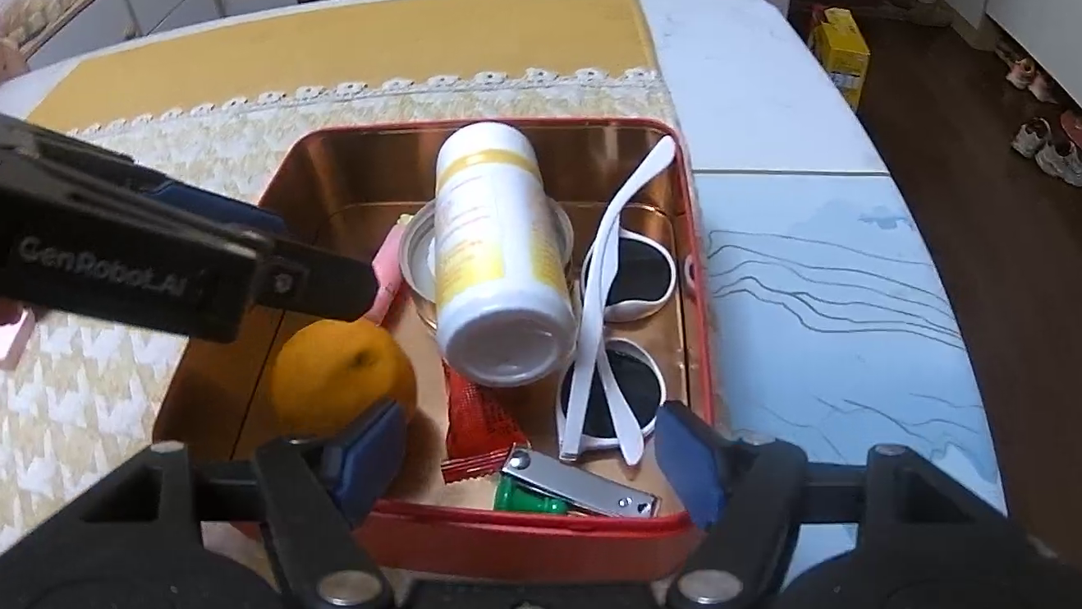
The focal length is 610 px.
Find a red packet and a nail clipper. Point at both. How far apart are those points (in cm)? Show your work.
Red packet: at (475, 419), depth ~ 21.4 cm
Nail clipper: at (586, 490), depth ~ 20.1 cm
Gap in the image plane ~ 4.5 cm
Depth gap = 21.4 - 20.1 = 1.3 cm
Straight-line distance = sqrt(gap in the image plane**2 + depth gap**2) = sqrt(4.5**2 + 1.3**2) = 4.7 cm
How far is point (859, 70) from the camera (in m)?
1.315
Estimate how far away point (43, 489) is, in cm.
22.1
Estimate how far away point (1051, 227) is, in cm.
124.2
